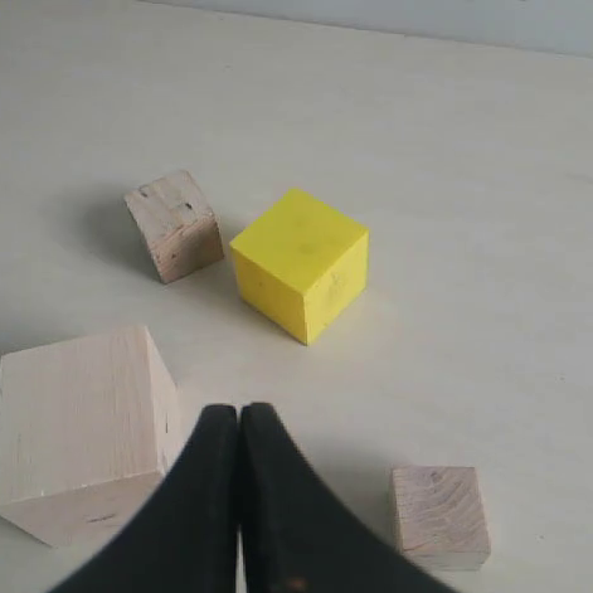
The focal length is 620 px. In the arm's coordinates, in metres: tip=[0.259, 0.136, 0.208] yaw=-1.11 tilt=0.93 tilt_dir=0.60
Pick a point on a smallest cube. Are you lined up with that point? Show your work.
Smallest cube: pixel (441, 528)
Going straight down, the gripper lands at: (304, 586)
Error right in the image ≈ 0.066 m
Error up in the image ≈ 0.020 m
Image right, in the arm's axes = (cos(yaw), sin(yaw)) = (cos(-1.11), sin(-1.11)) = (0.445, -0.896)
Image up, in the arm's axes = (-sin(yaw), cos(yaw)) = (0.896, 0.445)
Move = error right × image right + error up × image up = 0.066 × (0.445, -0.896) + 0.020 × (0.896, 0.445) = (0.047, -0.050) m
Target = tip + move = (0.259, 0.136) + (0.047, -0.050) = (0.306, 0.086) m
Distance to move = √(0.047² + (-0.050)²) = 0.069 m
Lined up (within 0.02 m)? 0.069 ≥ 0.02, so no
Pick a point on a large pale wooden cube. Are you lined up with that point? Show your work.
Large pale wooden cube: pixel (88, 441)
Going straight down, the gripper lands at: (304, 586)
Error right in the image ≈ -0.094 m
Error up in the image ≈ 0.053 m
Image right, in the arm's axes = (cos(yaw), sin(yaw)) = (cos(-1.11), sin(-1.11)) = (0.445, -0.896)
Image up, in the arm's axes = (-sin(yaw), cos(yaw)) = (0.896, 0.445)
Move = error right × image right + error up × image up = -0.094 × (0.445, -0.896) + 0.053 × (0.896, 0.445) = (0.006, 0.108) m
Target = tip + move = (0.259, 0.136) + (0.006, 0.108) = (0.265, 0.244) m
Distance to move = √(0.006² + 0.108²) = 0.108 m
Lined up (within 0.02 m)? 0.108 ≥ 0.02, so no
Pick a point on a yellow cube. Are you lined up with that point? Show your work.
Yellow cube: pixel (301, 257)
Going straight down, the gripper lands at: (304, 586)
Error right in the image ≈ 0.010 m
Error up in the image ≈ 0.166 m
Image right, in the arm's axes = (cos(yaw), sin(yaw)) = (cos(-1.11), sin(-1.11)) = (0.445, -0.896)
Image up, in the arm's axes = (-sin(yaw), cos(yaw)) = (0.896, 0.445)
Move = error right × image right + error up × image up = 0.010 × (0.445, -0.896) + 0.166 × (0.896, 0.445) = (0.153, 0.065) m
Target = tip + move = (0.259, 0.136) + (0.153, 0.065) = (0.412, 0.201) m
Distance to move = √(0.153² + 0.065²) = 0.166 m
Lined up (within 0.02 m)? 0.166 ≥ 0.02, so no
